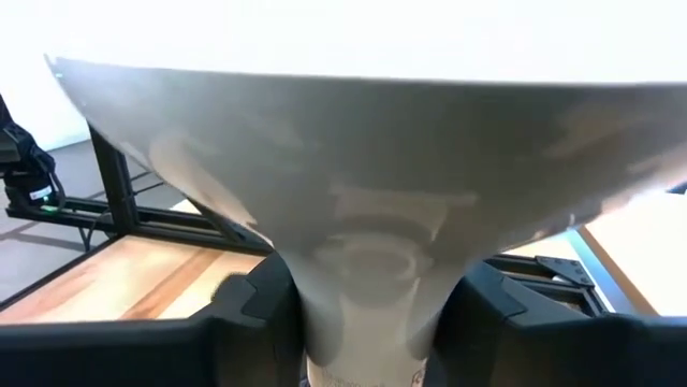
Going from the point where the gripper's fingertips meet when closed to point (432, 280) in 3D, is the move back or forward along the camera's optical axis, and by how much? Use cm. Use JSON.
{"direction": "back", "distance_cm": 4.5}

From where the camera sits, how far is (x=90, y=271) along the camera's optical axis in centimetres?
52.8

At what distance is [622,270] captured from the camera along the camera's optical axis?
52.5cm

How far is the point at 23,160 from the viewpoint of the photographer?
65.6cm

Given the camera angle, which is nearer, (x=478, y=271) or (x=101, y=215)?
(x=478, y=271)

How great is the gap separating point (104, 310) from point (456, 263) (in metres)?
0.527

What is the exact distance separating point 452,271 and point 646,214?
882 millimetres

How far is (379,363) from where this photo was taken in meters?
0.081

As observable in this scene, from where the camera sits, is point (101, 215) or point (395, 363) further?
point (101, 215)

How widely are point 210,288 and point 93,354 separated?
0.496m

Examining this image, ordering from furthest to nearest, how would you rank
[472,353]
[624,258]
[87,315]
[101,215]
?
[101,215], [624,258], [87,315], [472,353]

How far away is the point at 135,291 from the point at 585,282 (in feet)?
2.040

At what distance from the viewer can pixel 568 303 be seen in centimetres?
46.0

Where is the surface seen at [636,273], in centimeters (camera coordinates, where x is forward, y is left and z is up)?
(51.7, -43.9, -12.1)

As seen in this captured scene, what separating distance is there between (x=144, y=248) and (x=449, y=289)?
63.2cm

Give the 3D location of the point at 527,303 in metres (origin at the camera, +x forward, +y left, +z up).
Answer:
(0.063, -0.034, -0.020)

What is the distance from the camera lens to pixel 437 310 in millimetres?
73

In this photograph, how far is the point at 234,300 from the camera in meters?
0.065

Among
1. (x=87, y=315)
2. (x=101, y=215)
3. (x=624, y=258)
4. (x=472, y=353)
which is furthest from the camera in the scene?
(x=101, y=215)

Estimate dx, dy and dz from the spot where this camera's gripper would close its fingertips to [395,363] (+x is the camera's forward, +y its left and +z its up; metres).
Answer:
(-0.028, -0.002, -0.021)

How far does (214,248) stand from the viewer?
0.585m

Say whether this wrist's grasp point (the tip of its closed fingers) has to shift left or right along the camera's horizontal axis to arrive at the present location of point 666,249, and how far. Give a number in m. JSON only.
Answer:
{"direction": "right", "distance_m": 0.531}

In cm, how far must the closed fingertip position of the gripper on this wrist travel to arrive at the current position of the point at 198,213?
62.6

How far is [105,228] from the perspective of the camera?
0.635m

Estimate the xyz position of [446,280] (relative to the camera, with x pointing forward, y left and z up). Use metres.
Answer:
(0.065, -0.019, -0.016)

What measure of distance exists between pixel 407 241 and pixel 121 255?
64.1cm

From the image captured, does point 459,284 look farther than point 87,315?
No
